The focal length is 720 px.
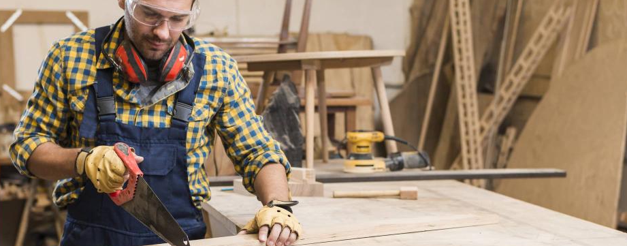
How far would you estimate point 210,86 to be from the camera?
7.47ft

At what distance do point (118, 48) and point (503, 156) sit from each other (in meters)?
4.07

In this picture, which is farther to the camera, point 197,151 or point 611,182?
point 611,182

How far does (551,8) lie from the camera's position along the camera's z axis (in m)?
5.21

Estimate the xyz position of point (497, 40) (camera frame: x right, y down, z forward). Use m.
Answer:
(1.51, -0.68, 5.96)

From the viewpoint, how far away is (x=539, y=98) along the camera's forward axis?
5.48m

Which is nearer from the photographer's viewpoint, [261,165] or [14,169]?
[261,165]

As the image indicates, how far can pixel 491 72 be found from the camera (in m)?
6.03

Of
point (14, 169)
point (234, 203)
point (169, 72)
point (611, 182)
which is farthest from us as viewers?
point (14, 169)

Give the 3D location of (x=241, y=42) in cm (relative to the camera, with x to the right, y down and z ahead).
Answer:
(-47, -52, 464)

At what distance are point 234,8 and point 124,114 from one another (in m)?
3.76

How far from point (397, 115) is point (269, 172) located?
4.15 m

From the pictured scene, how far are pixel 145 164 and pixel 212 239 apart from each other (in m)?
0.33

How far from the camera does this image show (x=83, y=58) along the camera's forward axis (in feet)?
7.13

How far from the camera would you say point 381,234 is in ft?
7.16

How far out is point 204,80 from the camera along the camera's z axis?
227 cm

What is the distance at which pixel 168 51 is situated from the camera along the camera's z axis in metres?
2.19

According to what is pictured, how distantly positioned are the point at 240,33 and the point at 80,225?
151 inches

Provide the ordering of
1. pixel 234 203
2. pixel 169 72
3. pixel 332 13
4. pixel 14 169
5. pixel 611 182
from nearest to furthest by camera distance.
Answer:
pixel 169 72, pixel 234 203, pixel 611 182, pixel 14 169, pixel 332 13

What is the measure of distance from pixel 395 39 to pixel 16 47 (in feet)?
10.3

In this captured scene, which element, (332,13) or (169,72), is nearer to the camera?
(169,72)

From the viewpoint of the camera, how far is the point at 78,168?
1.95 meters

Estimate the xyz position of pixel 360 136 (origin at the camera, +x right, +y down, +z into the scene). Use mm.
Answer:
(236, 68, 3643)
